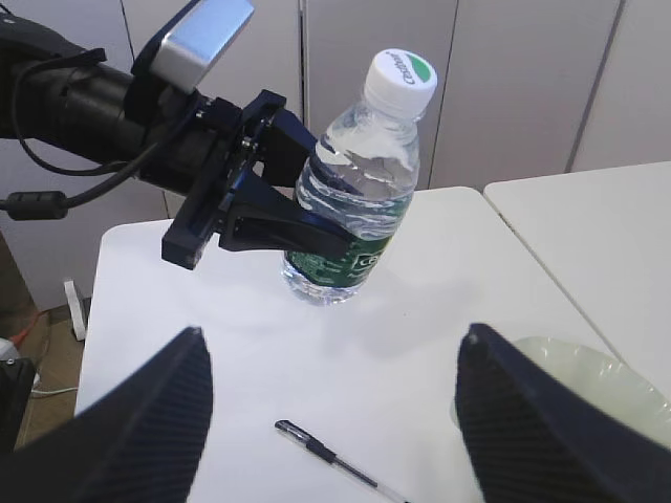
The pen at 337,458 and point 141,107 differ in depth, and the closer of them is point 141,107.
